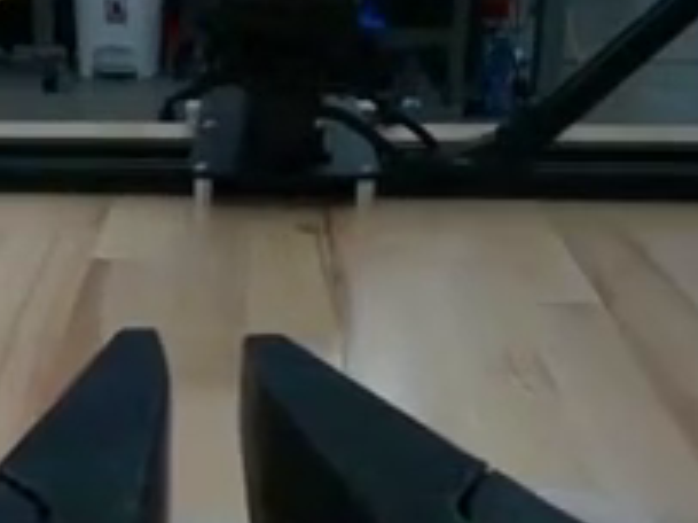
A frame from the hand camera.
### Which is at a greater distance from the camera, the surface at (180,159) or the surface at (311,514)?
surface at (180,159)

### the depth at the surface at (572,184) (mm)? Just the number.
779

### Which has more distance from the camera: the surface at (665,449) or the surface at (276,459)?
surface at (665,449)

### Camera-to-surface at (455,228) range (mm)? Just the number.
720

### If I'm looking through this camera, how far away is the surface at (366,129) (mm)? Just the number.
763

